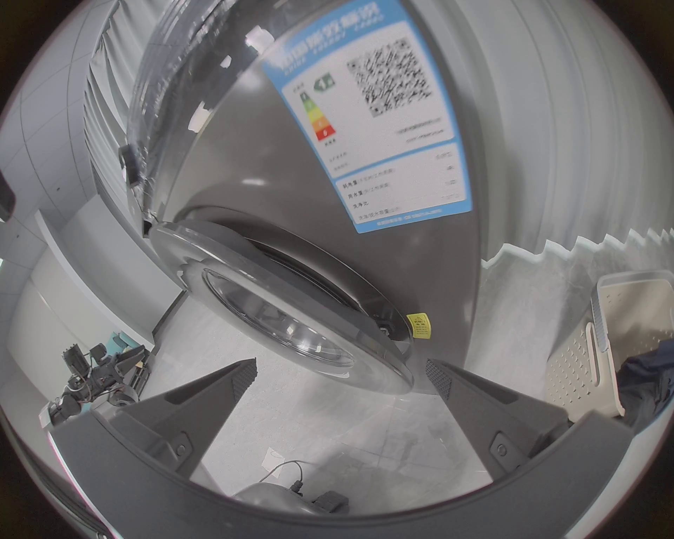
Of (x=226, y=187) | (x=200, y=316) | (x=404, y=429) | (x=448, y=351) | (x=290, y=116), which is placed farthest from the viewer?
(x=200, y=316)

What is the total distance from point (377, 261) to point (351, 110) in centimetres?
9.3

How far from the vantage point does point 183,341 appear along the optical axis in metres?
1.538

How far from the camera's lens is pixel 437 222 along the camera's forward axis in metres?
0.090

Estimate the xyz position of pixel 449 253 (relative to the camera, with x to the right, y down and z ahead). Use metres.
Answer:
(0.068, -0.010, 0.101)

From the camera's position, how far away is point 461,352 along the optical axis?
7.51 inches

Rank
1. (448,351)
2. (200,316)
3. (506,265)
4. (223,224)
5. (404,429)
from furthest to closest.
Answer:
(200,316)
(506,265)
(404,429)
(448,351)
(223,224)

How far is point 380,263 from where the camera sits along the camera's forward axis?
129mm

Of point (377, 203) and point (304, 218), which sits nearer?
point (377, 203)

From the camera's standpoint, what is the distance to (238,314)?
1.303ft

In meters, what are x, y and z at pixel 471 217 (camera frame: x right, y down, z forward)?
(0.070, -0.027, 0.080)

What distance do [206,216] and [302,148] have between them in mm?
140

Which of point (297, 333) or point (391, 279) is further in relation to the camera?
point (297, 333)

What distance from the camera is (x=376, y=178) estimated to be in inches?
3.34

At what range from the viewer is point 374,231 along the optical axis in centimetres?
11.0

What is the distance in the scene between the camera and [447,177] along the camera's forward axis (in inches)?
2.81

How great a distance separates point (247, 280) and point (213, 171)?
0.091 metres

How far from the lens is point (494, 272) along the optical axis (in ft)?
2.025

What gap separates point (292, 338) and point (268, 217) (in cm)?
37.5

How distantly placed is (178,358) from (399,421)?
205.0 cm

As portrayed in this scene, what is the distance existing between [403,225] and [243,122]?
0.110 m

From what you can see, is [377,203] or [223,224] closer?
[377,203]

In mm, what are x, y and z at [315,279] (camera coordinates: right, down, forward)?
(-22, 10, 185)
